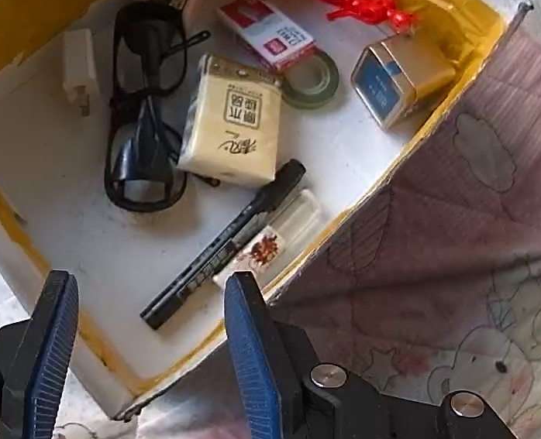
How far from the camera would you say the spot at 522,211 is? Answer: That's 33.8 cm.
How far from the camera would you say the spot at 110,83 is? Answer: That's 30.1 cm.
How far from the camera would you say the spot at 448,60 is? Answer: That's 31.7 cm.
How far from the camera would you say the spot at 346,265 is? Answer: That's 30.1 cm.
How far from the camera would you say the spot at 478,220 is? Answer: That's 32.9 cm.
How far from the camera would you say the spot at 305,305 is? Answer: That's 29.2 cm.
